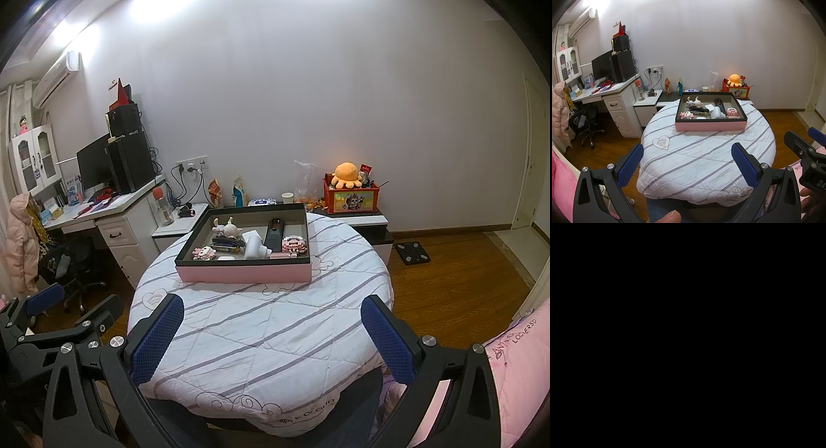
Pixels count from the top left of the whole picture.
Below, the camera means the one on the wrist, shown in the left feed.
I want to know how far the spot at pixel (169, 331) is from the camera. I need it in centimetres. About 9.2 cm
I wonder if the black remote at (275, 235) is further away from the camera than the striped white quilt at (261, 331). Yes
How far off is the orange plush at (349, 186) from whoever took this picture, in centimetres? About 114.0 cm
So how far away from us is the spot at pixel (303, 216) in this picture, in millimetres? About 571 mm
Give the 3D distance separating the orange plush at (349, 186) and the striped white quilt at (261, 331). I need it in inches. About 41.0 in
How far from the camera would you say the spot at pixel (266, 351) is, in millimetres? About 284 mm
